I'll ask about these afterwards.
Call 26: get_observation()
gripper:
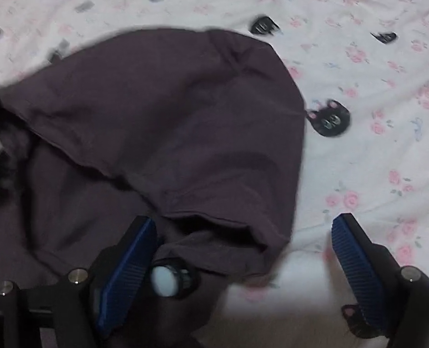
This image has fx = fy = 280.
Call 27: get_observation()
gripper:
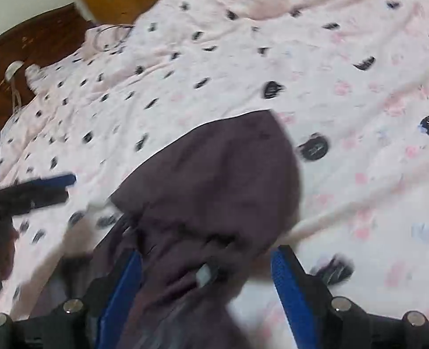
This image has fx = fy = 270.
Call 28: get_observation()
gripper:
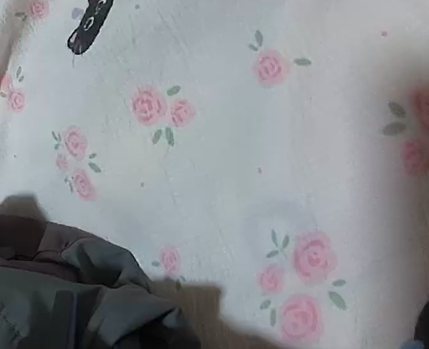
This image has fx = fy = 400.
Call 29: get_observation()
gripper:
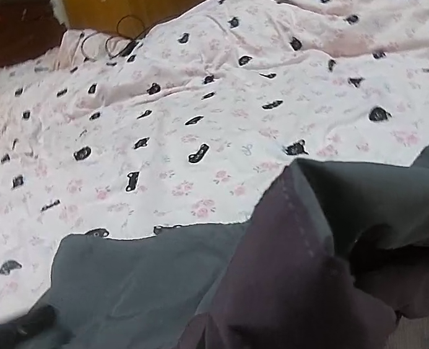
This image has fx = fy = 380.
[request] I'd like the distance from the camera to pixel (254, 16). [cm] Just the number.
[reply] 82.0
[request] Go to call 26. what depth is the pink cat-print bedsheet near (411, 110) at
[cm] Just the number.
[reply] 17.8
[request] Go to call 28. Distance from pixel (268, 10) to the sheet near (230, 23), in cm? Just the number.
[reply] 1.2
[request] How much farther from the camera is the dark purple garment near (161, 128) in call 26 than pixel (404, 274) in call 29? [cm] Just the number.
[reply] 4.5
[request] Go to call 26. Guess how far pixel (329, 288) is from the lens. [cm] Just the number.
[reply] 12.6
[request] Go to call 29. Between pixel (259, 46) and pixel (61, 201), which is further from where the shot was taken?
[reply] pixel (259, 46)
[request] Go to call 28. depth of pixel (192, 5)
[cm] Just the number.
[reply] 11.6
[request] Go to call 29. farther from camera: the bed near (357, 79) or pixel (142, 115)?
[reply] pixel (142, 115)
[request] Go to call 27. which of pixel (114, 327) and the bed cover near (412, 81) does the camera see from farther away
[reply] bed cover near (412, 81)
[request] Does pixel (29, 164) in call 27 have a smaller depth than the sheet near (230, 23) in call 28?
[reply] no
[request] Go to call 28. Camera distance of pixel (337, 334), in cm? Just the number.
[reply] 9.5
